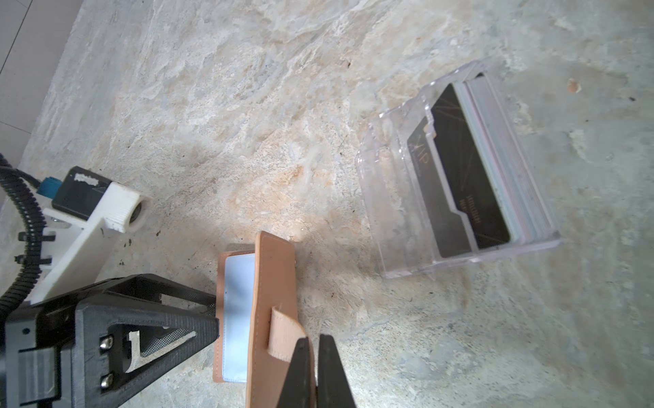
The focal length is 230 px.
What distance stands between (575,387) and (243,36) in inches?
17.15

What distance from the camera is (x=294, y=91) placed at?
25.4 cm

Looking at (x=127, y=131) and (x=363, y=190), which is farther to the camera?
(x=127, y=131)

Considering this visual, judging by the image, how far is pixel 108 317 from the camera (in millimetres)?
144

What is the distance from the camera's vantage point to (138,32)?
1.272 ft

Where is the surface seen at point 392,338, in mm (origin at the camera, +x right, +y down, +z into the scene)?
(58, 88, 178)

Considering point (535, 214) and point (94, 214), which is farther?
point (94, 214)

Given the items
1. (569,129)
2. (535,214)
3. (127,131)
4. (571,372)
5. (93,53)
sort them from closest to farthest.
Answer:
(535,214)
(571,372)
(569,129)
(127,131)
(93,53)

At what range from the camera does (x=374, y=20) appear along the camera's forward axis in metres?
0.24

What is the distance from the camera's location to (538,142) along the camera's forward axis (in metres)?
0.17

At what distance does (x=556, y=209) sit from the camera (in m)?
0.16

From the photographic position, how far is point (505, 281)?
0.532 feet

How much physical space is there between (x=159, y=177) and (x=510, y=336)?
386 mm

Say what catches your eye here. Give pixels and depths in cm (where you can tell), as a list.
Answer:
- credit cards (460,169): 12.9 cm
- clear box (389,211)

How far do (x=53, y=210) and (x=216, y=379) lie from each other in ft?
0.56

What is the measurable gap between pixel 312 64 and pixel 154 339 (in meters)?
0.28

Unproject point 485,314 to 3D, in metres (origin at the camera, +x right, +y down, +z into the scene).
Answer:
(0.119, 0.065, 0.162)

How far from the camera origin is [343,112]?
0.23 meters
